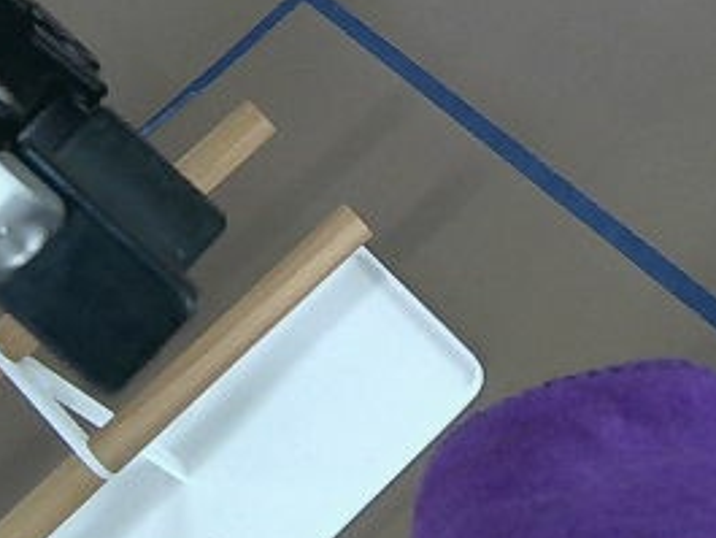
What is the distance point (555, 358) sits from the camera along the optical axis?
49.9 centimetres

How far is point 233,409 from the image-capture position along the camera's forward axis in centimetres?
54.9

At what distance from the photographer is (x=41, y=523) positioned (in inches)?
16.81

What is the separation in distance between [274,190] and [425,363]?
0.424 feet

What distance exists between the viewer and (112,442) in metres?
0.430

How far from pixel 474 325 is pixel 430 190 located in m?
0.073

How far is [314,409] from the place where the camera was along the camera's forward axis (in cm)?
53.3

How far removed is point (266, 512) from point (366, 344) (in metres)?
0.079

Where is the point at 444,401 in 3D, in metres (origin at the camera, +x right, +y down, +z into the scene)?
(0.035, 0.053, 0.510)

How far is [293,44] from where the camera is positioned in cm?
64.1

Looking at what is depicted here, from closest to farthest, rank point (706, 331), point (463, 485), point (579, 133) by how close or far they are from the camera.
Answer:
point (463, 485)
point (706, 331)
point (579, 133)

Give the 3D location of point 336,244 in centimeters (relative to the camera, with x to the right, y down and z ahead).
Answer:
(-0.7, -0.9, 43.7)

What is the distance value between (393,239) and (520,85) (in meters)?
0.094

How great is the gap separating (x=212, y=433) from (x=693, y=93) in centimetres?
25.3

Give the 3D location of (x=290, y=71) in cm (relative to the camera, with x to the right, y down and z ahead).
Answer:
(-3.5, -10.1, 63.3)

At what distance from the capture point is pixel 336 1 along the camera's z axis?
0.644 meters

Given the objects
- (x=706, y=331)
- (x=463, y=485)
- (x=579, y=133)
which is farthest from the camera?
(x=579, y=133)

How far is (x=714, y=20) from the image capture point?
544mm

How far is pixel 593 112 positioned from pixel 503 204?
0.058 m

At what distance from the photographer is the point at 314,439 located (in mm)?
527

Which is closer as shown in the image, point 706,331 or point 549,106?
point 706,331
